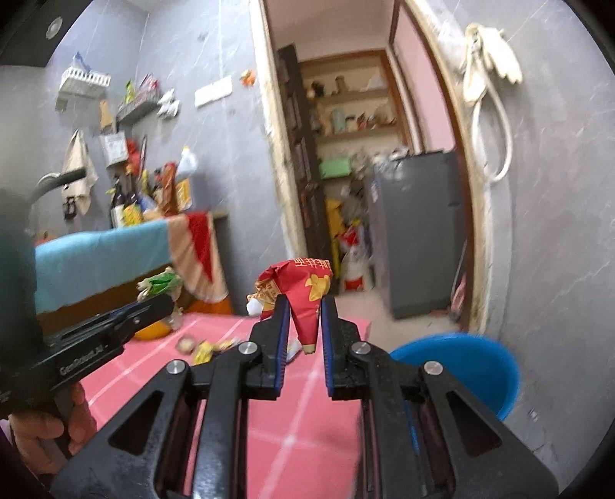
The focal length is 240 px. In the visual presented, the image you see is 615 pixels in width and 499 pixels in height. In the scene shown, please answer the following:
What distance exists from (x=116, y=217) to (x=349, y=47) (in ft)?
7.473

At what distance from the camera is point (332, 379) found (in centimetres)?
6.6

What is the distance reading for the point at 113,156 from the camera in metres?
0.729

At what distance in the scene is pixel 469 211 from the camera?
2.404 feet

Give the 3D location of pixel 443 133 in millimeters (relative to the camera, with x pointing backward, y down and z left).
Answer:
(-1150, -683, -863)

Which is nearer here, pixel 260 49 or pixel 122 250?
pixel 122 250

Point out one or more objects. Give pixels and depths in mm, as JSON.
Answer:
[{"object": "red snack wrapper", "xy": [298, 284], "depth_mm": 124}, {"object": "blue bucket", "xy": [481, 365], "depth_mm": 307}]

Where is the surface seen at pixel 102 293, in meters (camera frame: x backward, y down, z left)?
(-0.346, 0.100, 0.410)

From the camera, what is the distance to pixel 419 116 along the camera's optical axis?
1.488 meters

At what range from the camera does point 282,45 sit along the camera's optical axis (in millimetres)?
1559

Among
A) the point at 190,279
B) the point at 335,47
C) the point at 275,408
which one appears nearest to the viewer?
the point at 275,408

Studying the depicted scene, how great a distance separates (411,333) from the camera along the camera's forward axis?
3.412 feet

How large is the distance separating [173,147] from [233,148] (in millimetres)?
311

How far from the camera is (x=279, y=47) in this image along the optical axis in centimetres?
153.8

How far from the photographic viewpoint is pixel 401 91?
5.180 feet

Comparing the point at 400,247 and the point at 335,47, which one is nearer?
the point at 400,247

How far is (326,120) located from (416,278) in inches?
60.27

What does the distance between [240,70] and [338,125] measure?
52.02 inches
